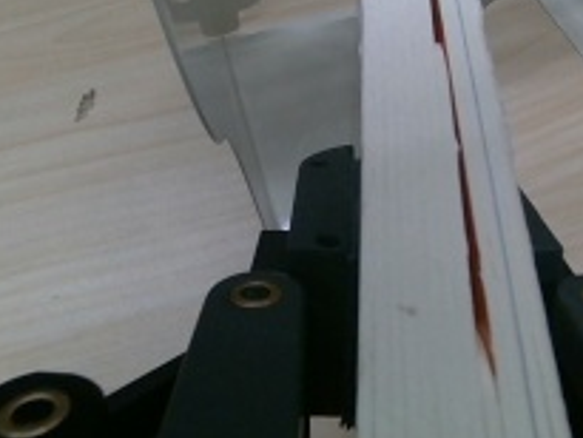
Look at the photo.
- By what amount is the spot at pixel (115, 189) deeper than the spot at pixel (416, 291), in mm?
- 160 mm
- Give the depth of the spot at pixel (536, 157) relative to the camera. Measure in mm.
- 220 mm
- Now find how far the spot at pixel (115, 189) is from the spot at pixel (86, 391). Measure in mm.
- 170 mm
- Estimate the true distance between the spot at pixel (425, 294) and the spot at pixel (217, 100). Measure in mm.
- 187 mm
- Report the point-to-point distance between the spot at pixel (416, 291) and the spot at pixel (536, 157). Measure in mm.
- 171 mm
- What is the depth value of the spot at pixel (86, 391), in mm?
- 68 mm
- Estimate the camera's range to the spot at pixel (425, 294). Measure in mm.
- 69 mm
